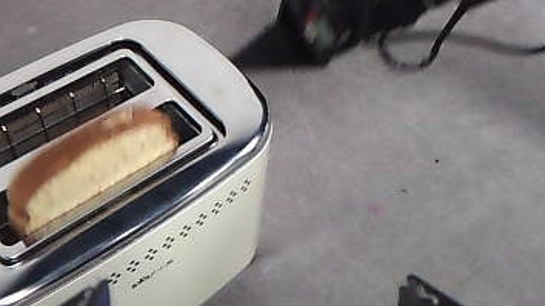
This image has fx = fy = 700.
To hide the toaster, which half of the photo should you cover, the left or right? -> left
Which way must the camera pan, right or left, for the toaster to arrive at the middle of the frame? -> left
